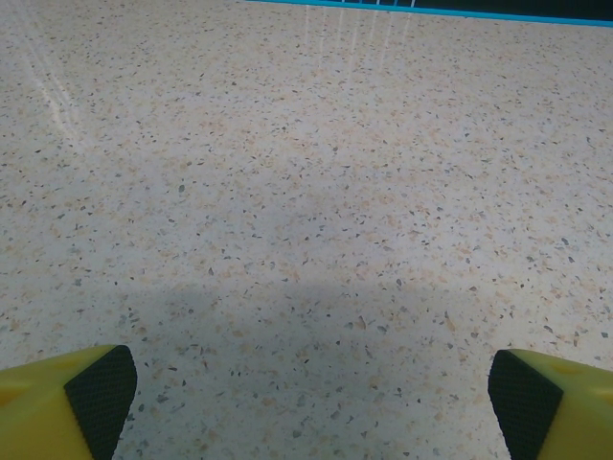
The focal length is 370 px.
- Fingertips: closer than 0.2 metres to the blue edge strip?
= nope
